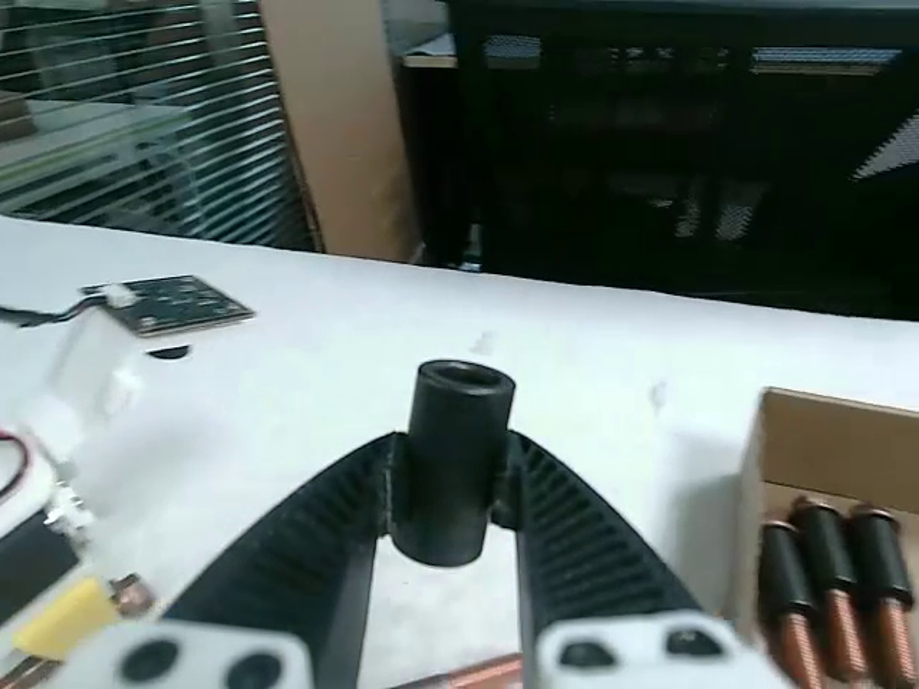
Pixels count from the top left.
- the black sleeve near column 460, row 404 grip opening (mm): 23
- the black sleeve near column 460, row 404 actual length (mm): 41
- depth to the black sleeve near column 460, row 404 (mm): 122
